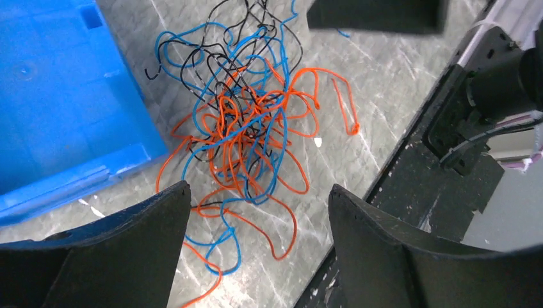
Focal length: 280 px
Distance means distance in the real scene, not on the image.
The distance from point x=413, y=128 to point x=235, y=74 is 0.206m.
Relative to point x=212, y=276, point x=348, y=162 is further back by 0.046m.
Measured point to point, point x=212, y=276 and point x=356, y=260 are 0.174m apart.
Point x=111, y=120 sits 0.230m from the camera.
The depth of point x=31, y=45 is 0.222m.
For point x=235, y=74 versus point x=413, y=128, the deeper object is point x=413, y=128.
